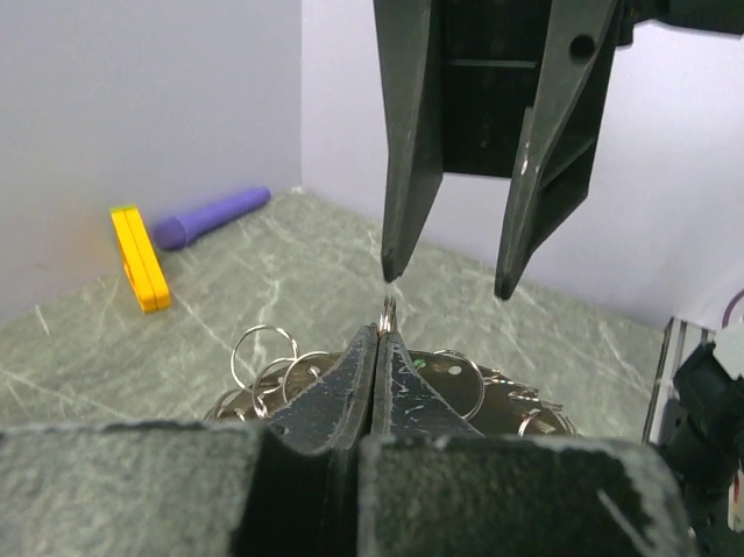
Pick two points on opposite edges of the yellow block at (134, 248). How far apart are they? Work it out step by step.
True size ~ 14.4 cm
Opposite edges: (118, 207), (158, 309)
Apparent size = sqrt((158 - 118)**2 + (309 - 207)**2) = 110 px
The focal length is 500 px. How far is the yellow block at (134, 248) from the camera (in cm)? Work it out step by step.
Distance = focal length * true size / apparent size = 500 * 14.4 / 110 = 65.5 cm
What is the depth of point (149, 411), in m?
0.516
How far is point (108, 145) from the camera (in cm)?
64.1
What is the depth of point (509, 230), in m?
0.156
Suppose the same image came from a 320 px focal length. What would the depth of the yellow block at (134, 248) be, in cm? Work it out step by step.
Distance = focal length * true size / apparent size = 320 * 14.4 / 110 = 41.9 cm
